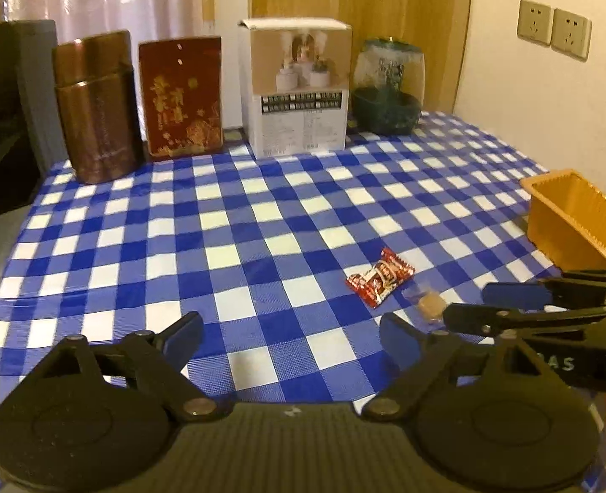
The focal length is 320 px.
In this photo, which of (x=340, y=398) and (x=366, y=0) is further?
(x=366, y=0)

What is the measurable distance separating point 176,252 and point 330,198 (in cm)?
17.6

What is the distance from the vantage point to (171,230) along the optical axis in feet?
0.950

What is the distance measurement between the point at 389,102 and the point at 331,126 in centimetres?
13.0

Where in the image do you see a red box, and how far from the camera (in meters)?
(182,97), 0.351 meters

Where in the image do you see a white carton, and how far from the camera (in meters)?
[298,91], 0.369 meters

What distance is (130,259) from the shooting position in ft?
0.831

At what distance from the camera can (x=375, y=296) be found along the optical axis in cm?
24.1

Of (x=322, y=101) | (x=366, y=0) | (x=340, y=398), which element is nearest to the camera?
(x=340, y=398)

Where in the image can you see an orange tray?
(577,217)

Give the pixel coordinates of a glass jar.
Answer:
(387, 86)

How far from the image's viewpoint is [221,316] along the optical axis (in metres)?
0.220

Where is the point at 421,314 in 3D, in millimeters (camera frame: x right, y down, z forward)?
(94, 54, 232)

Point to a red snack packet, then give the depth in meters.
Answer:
(380, 276), 0.249 meters

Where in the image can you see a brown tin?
[96, 107]

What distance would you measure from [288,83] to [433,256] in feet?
0.880

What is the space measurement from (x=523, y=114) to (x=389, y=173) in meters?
0.404

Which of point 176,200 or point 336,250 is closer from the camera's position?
point 336,250

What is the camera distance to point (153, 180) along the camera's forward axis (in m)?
0.358

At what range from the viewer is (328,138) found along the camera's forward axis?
0.427 metres

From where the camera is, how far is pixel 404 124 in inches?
19.34

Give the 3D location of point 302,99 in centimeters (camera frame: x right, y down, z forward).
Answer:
(0.1, -19.0, 37.9)

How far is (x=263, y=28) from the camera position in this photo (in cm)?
30.4
